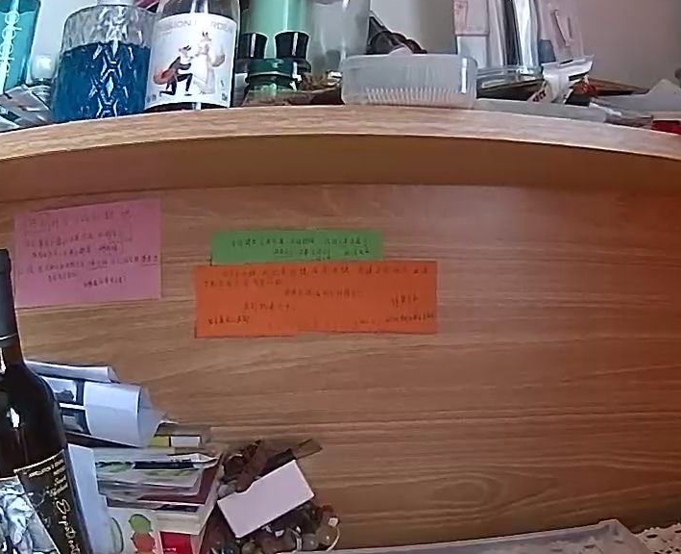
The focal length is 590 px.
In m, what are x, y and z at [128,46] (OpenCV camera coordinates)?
(-0.127, -0.141, 0.319)

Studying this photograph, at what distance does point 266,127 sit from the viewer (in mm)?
281

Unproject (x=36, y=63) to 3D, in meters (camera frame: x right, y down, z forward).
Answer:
(-0.247, -0.184, 0.416)

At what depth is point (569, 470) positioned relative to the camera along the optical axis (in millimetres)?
518

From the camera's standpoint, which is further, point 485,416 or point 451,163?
point 485,416

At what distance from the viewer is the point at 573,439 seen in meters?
0.517

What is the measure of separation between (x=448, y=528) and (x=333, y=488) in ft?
0.385

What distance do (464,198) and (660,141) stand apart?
225 mm

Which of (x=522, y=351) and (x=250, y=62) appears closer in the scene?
(x=250, y=62)

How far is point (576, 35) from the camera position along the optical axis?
46.9 cm

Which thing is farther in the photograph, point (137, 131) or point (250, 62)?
point (250, 62)

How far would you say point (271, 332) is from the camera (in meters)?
0.504

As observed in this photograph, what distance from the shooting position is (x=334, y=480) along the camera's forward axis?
50.9cm

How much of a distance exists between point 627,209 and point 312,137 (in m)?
0.351

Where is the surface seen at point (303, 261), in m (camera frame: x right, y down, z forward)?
(-0.032, -0.014, 0.501)

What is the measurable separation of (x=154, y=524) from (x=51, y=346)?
20.3 centimetres

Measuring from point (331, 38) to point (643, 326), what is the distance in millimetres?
383

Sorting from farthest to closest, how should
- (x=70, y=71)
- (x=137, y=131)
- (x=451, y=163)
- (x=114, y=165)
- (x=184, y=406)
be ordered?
1. (x=184, y=406)
2. (x=451, y=163)
3. (x=114, y=165)
4. (x=70, y=71)
5. (x=137, y=131)

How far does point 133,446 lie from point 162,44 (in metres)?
0.287

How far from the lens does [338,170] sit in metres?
0.421

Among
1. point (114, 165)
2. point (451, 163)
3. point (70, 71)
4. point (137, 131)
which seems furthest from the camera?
point (451, 163)

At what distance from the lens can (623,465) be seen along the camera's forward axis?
0.519 m

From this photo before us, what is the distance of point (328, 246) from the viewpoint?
19.73 inches
